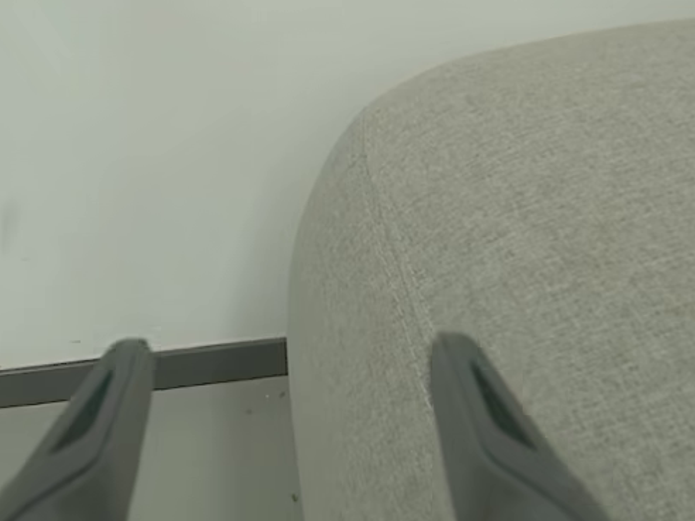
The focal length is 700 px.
Prompt: From the camera, how far is the spot at <596, 100> in mm? No need to be exact. Number only.
Response: 263

Prompt: Need the closer of the spot at <575, 252> and the spot at <267, 226> to the camera.
Response: spot at <575, 252>

Prompt: Who is nearer to the camera, the spot at <317, 359> or the spot at <650, 408>?
Response: spot at <650, 408>

Prompt: The spot at <682, 319>: more than 330 mm from the lens or not?
Response: Nope

Prompt: Tell me how far into the scene the spot at <610, 394> sits, measured from the camera. Give it in mm. No need to be exact. Number only.
Response: 169

Prompt: How far would I have to move to get from the spot at <596, 100> to the spot at <317, 359> in a straight line in mm? No need to be exact. Number only.
Response: 135

